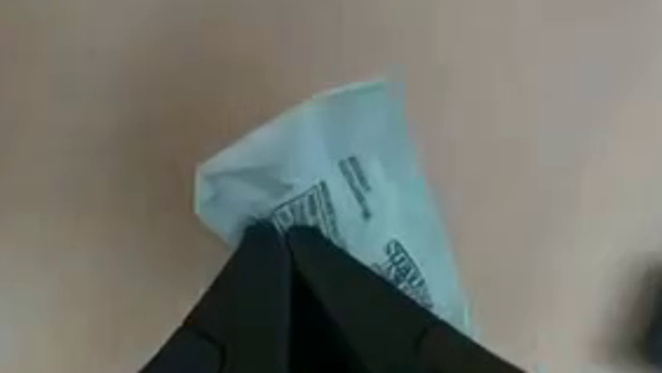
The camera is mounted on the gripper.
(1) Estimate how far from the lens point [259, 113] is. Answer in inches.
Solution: About 4.6in from the camera.
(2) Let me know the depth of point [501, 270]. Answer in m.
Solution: Around 0.151m.
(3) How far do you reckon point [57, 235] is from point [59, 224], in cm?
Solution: They're about 0.2cm apart.
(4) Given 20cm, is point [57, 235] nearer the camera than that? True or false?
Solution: True
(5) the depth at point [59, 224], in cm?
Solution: I'd estimate 10.8cm.
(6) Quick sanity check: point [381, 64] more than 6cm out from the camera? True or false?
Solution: True
